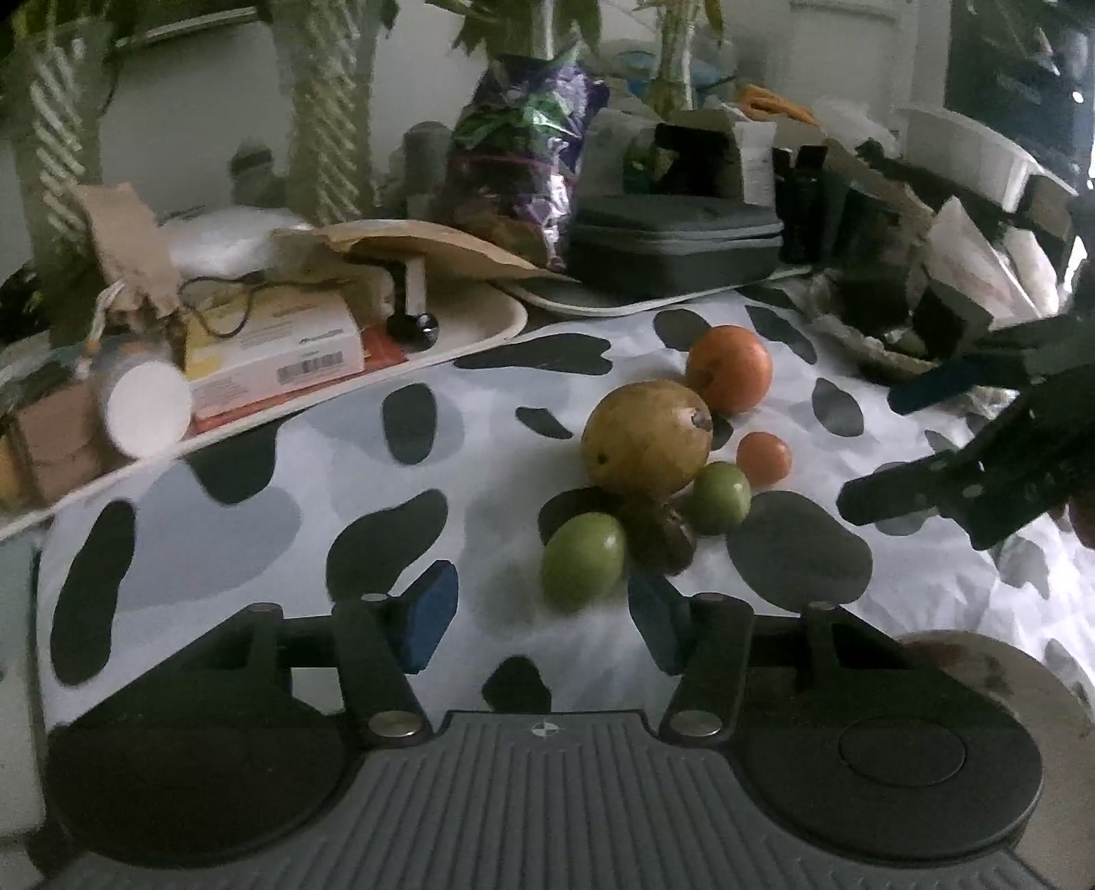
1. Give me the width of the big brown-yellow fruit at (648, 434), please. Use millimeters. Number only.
53
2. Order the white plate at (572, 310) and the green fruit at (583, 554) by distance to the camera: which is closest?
green fruit
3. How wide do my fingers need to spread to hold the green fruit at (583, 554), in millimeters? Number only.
29
